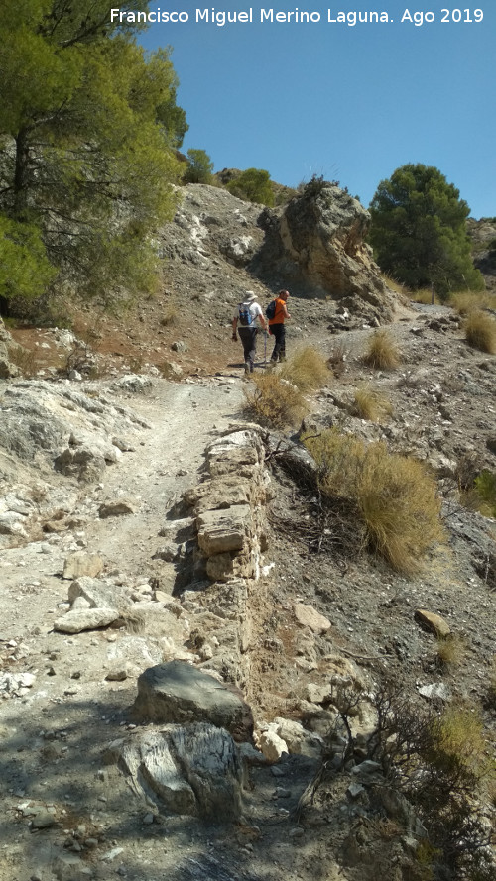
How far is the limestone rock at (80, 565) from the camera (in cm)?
489.1
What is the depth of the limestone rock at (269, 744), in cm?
343.0
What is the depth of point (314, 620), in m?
5.719
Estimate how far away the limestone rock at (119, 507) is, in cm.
617.6
